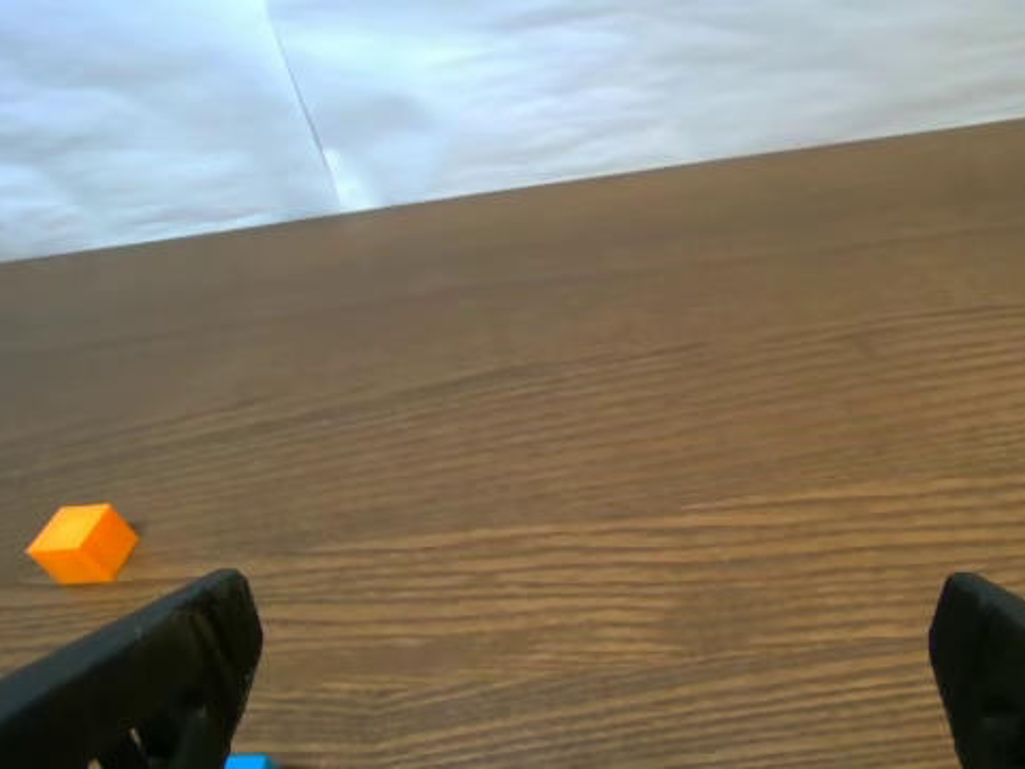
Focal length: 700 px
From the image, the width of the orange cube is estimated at 1.6 in.
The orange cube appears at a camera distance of 12.4 in.
